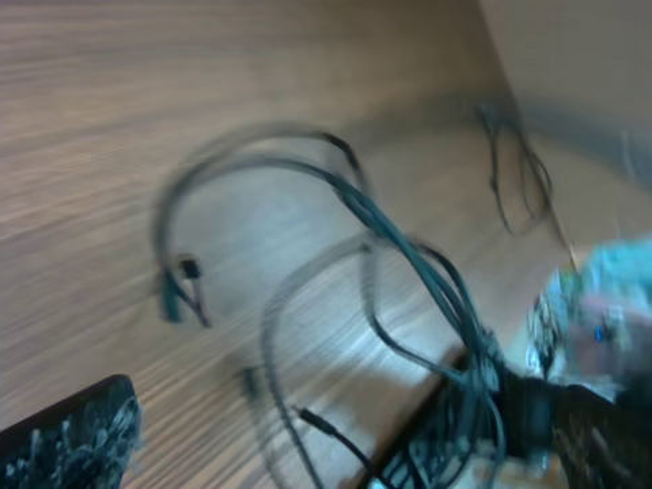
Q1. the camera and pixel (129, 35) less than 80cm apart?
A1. yes

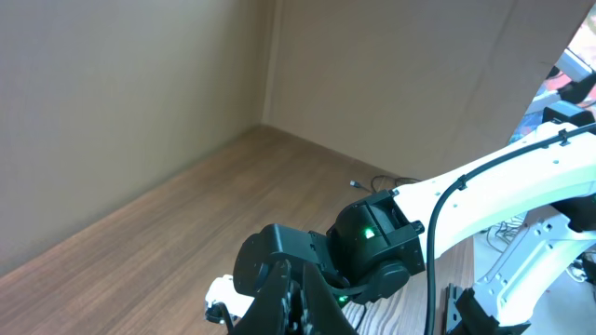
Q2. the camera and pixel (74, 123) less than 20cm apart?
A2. no

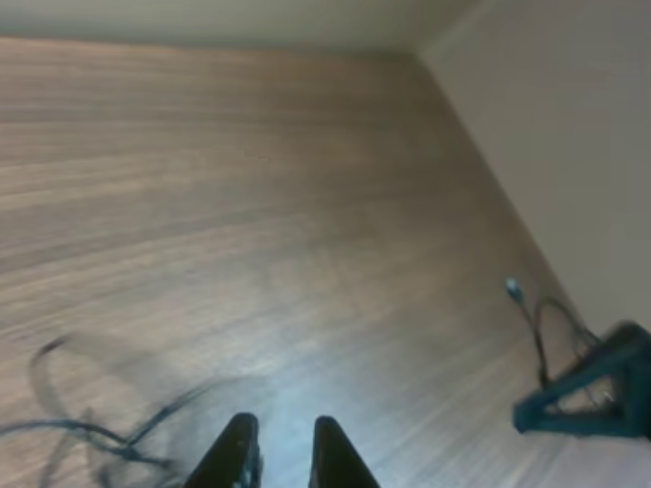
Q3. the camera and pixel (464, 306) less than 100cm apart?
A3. yes

